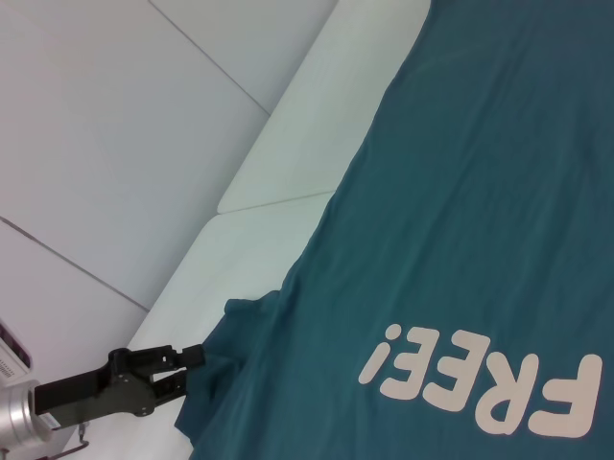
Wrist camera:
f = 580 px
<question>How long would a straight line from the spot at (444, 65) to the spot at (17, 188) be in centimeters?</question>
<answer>About 59cm</answer>
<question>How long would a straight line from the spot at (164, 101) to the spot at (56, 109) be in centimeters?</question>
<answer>About 16cm</answer>
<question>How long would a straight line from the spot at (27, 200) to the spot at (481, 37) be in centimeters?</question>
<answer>About 63cm</answer>
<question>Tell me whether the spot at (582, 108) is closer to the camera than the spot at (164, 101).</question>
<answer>Yes</answer>
